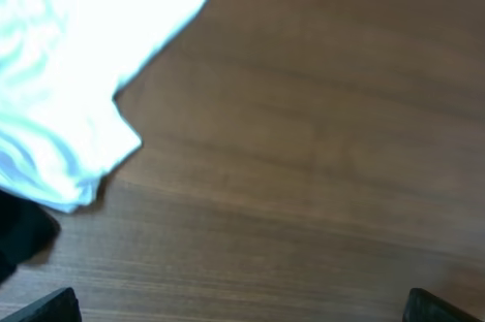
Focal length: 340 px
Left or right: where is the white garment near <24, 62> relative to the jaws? left
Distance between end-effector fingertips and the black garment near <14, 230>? 21.3 centimeters
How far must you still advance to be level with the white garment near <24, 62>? 21.6 centimeters
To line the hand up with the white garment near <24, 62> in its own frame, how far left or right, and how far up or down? left: 17.9 centimeters, up: 4.4 centimeters
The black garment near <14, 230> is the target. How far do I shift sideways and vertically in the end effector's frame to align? left: 16.1 centimeters, down: 5.9 centimeters
